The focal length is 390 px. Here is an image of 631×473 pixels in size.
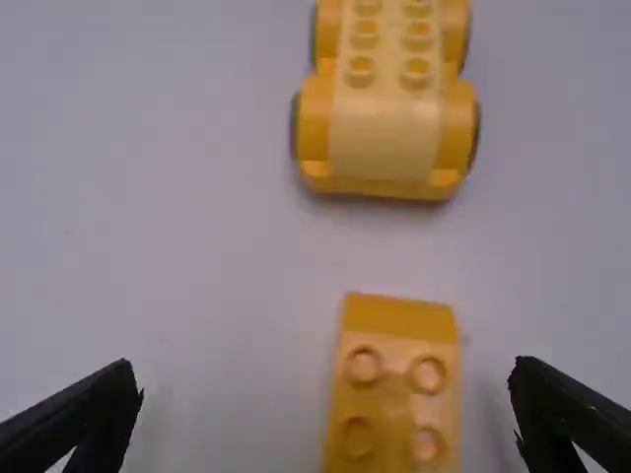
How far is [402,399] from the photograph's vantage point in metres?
0.093

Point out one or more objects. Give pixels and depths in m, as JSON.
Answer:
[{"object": "yellow brick", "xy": [394, 395], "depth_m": 0.093}]

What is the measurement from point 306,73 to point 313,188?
0.070 metres

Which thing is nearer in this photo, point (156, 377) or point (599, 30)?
point (156, 377)

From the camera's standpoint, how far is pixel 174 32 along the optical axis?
190 mm

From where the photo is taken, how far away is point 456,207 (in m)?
0.141

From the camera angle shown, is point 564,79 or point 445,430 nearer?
point 445,430

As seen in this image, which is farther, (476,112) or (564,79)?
(564,79)

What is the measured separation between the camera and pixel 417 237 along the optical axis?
13.6 cm

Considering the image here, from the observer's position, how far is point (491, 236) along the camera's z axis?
0.443ft

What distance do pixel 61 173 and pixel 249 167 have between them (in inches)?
3.10

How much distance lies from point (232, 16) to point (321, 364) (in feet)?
0.570

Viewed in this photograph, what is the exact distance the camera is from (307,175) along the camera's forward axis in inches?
5.04

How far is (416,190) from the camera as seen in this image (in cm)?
12.7

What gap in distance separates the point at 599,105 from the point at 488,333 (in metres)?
0.110

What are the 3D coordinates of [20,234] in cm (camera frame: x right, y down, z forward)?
(-11.7, -0.2, 14.6)

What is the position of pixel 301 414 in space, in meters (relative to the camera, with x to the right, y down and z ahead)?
(-0.007, 0.052, 0.114)

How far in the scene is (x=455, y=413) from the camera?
0.092 m
